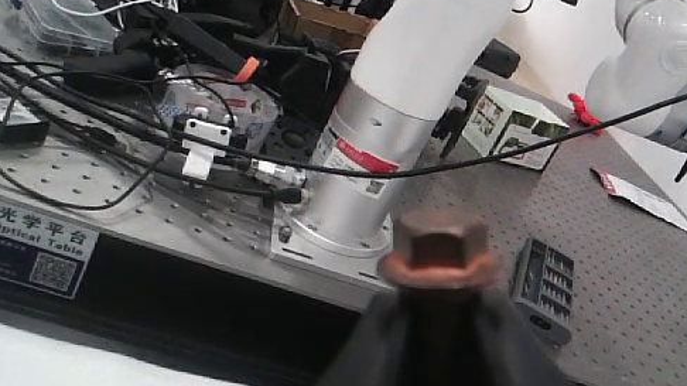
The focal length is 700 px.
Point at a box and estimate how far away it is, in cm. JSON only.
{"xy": [508, 122], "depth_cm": 112.4}
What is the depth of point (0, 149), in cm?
57.3
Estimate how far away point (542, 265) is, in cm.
82.1
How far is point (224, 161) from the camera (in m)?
0.66
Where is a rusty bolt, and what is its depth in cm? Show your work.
Pixel: (438, 252)
Endpoints: (393, 249), (488, 249)
Span in the image = 488 - 393 = 95 px
Actual span: about 1.6 cm
Distance = focal length * actual span / span in the image = 700 * 1.6 / 95 = 11.8 cm
